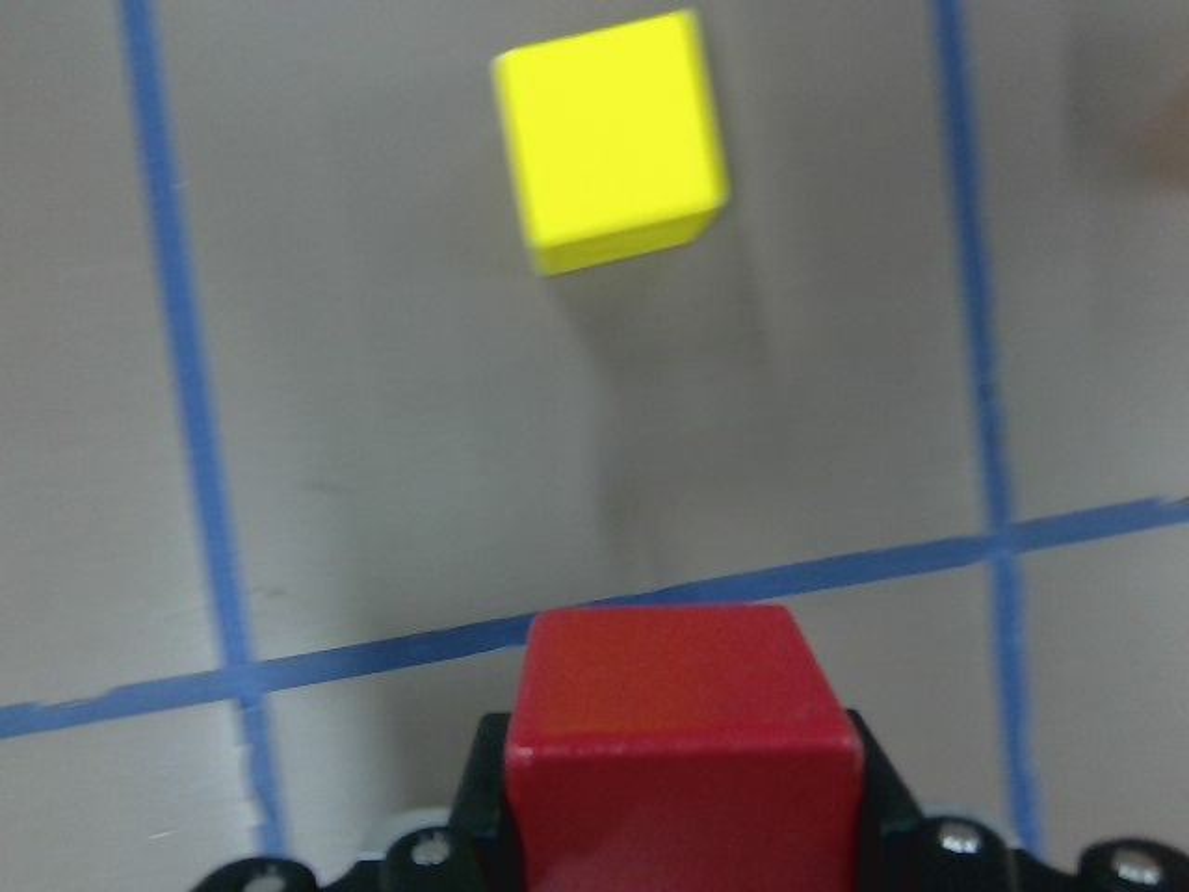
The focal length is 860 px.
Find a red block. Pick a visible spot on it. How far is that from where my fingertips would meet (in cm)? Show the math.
Where the fingertips would meet: pixel (666, 758), depth ≈ 16.0 cm
Red block: pixel (682, 757), depth ≈ 12.1 cm
Ahead = object depth - fingertip depth = 12.1 - 16.0 = -3.9 cm
Right of the fingertips ≈ -0.1 cm
Down from the fingertips ≈ -1.4 cm
Straight-line distance = √(ahead² + right² + down²) = √((-3.9)² + (-0.1)² + (-1.4)²) = 4.1 cm
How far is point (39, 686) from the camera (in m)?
0.267
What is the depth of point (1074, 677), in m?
0.279
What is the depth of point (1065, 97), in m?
0.269
